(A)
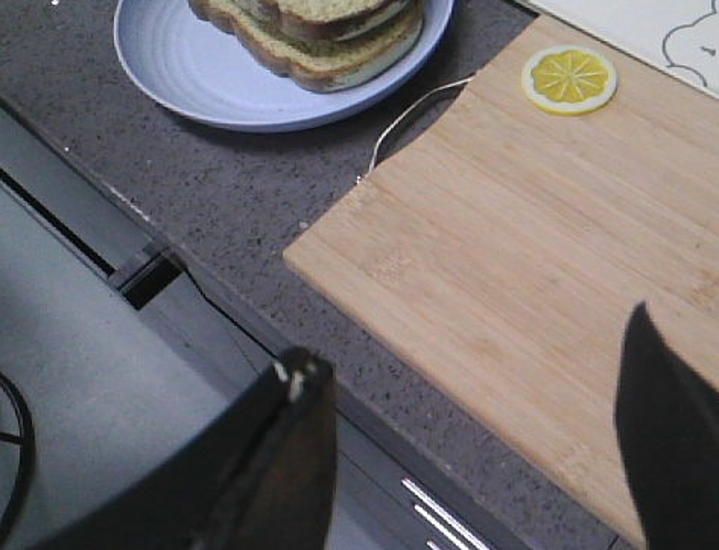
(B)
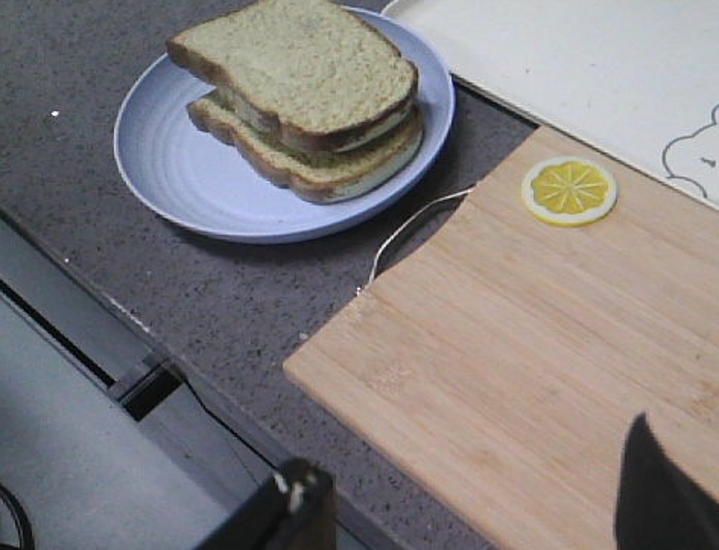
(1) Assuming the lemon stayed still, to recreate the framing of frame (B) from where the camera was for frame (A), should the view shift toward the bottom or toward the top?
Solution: toward the top
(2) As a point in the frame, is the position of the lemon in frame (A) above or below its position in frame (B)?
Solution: above
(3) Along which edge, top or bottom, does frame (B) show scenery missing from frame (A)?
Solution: top
